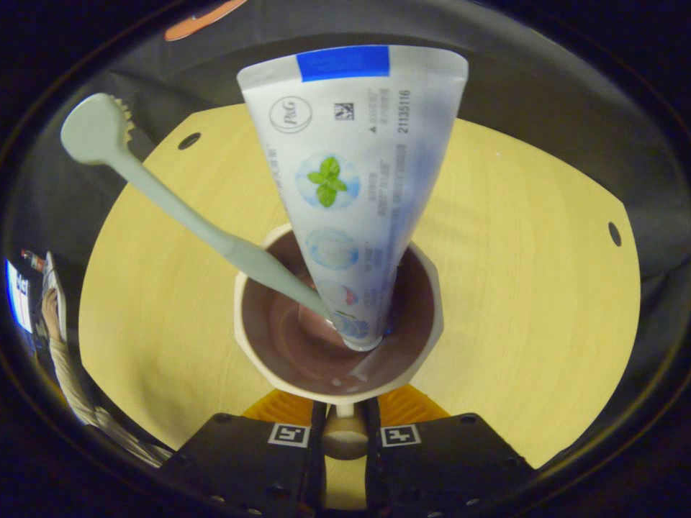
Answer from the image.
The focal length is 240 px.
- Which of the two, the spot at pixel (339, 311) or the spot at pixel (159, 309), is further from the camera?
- the spot at pixel (159, 309)
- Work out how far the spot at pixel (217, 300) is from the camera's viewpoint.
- 21.9 centimetres
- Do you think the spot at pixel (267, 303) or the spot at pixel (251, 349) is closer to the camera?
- the spot at pixel (251, 349)
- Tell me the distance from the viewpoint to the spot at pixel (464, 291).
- 20.9 centimetres
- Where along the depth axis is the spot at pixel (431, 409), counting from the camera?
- 7.5 centimetres
